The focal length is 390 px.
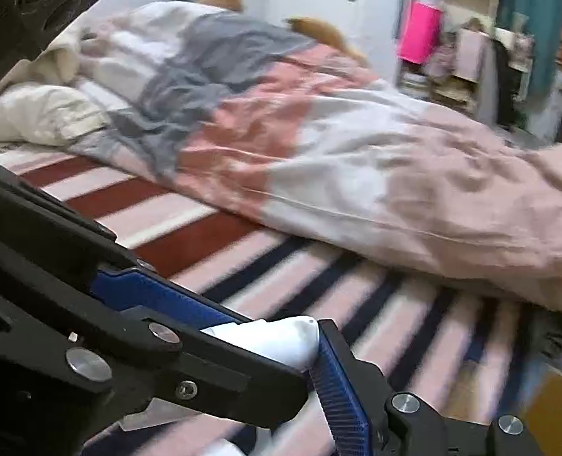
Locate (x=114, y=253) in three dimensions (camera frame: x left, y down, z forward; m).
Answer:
(0.047, 0.007, 0.103)

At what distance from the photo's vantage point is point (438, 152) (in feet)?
1.608

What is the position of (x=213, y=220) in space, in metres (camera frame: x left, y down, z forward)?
(0.093, -0.010, 0.533)

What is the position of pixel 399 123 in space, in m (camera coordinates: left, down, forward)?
(-0.184, -0.155, 0.553)

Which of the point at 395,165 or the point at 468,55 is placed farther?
the point at 468,55

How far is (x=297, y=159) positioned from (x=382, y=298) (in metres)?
0.214

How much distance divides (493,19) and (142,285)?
9.244 feet

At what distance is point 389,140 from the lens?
51.5cm

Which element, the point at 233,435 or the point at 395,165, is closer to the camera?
the point at 233,435

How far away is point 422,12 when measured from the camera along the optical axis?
209.7cm

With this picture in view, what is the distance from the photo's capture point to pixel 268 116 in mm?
545

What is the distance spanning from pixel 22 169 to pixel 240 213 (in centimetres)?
38.1

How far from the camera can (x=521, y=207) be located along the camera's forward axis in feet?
1.321

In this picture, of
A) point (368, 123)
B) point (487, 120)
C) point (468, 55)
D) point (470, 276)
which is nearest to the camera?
point (470, 276)

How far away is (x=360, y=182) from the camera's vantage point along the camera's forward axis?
0.494 m

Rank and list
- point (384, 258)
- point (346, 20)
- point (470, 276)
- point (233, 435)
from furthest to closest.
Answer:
point (346, 20) > point (384, 258) > point (470, 276) > point (233, 435)

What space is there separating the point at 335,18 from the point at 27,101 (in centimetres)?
287.9

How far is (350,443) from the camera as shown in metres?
0.083

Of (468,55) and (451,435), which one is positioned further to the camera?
(468,55)

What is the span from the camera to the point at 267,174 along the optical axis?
52.4cm

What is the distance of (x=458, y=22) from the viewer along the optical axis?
86.28 inches

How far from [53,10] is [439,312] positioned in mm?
491

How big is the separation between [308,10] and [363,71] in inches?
106.58
